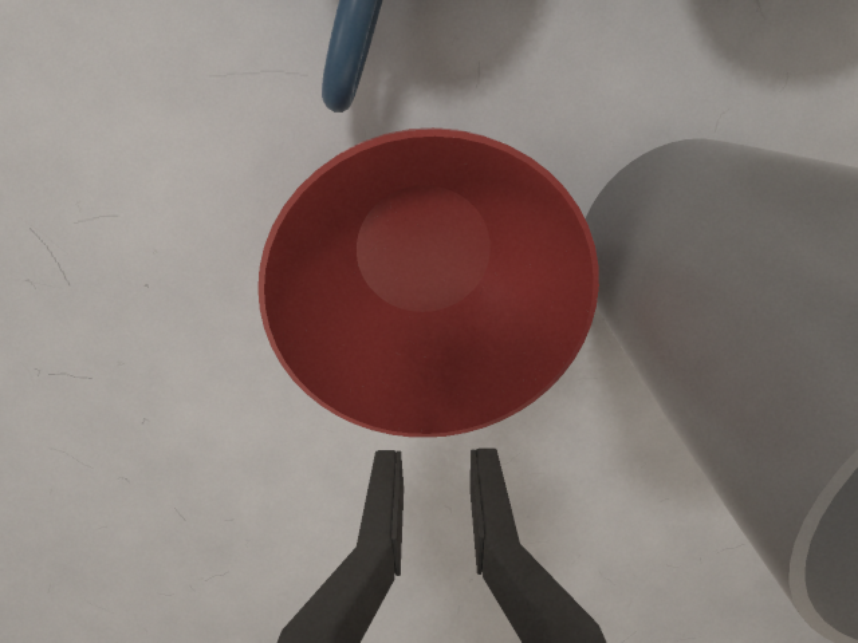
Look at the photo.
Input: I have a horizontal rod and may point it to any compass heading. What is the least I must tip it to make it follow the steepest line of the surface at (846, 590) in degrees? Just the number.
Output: 89
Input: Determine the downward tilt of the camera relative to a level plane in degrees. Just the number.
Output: 61
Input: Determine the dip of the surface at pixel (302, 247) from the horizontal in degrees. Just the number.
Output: 62
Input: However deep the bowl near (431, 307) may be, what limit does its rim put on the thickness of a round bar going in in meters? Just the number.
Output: 0.12
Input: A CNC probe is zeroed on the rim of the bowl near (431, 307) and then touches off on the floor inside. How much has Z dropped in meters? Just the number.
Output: 0.06
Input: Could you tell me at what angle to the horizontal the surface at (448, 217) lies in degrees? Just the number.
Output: 0
